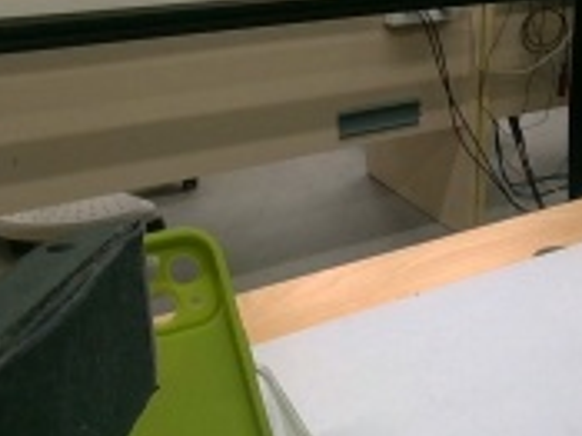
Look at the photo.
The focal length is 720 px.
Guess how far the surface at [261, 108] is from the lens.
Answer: about 1.52 m
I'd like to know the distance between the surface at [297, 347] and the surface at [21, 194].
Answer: about 1.10 m
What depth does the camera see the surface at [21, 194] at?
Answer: about 1.42 m
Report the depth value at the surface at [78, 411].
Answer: about 0.08 m
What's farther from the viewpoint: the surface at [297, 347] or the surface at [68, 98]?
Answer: the surface at [68, 98]
